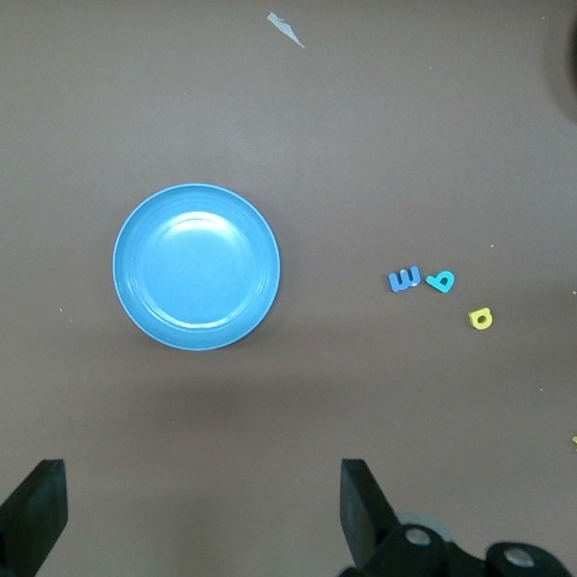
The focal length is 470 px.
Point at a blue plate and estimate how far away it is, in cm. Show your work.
Position in the image: (195, 253)
Endpoints: (113, 267), (279, 267)
Size in the image = 279 − 113 = 166 px
Real size ≈ 19.6 cm
Depth = focal length × real size ÷ size in the image = 470 × 19.6 ÷ 166 = 55.5 cm
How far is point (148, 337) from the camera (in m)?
0.586
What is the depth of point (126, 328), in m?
0.585
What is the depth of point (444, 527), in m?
0.616
